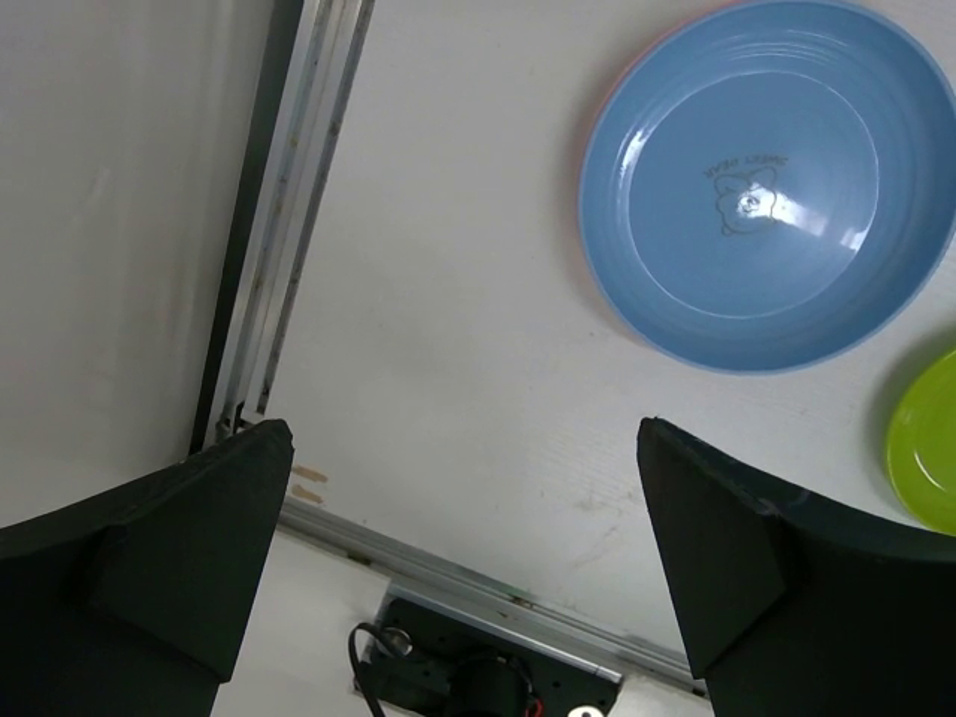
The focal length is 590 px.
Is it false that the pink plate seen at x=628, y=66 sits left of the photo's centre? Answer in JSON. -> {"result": "yes"}
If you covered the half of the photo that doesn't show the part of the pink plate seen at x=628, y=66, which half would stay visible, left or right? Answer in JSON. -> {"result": "right"}
